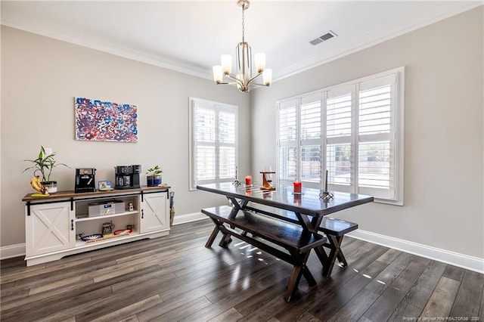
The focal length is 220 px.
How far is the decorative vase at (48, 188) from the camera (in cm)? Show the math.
Edge pixels: (40, 183), (57, 183)
Real size ≈ 20.7 cm
Size in the image = 57 - 40 = 17 px
Depth = focal length · real size / size in the image = 220 · 20.7 / 17 = 267.9 cm
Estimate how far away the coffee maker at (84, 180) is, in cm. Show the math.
Edge pixels: (85, 167), (85, 192)
Real size ≈ 32.7 cm
Size in the image = 192 - 167 = 25 px
Depth = focal length · real size / size in the image = 220 · 32.7 / 25 = 287.8 cm
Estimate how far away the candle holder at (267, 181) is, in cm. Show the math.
Edge pixels: (267, 170), (267, 191)
Real size ≈ 25.4 cm
Size in the image = 191 - 170 = 21 px
Depth = focal length · real size / size in the image = 220 · 25.4 / 21 = 266.1 cm
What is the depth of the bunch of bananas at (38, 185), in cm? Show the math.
Edge pixels: (34, 176), (45, 196)
Real size ≈ 27.4 cm
Size in the image = √((45 - 34)² + (196 - 176)²) = 23 px
Depth = focal length · real size / size in the image = 220 · 27.4 / 23 = 262.1 cm
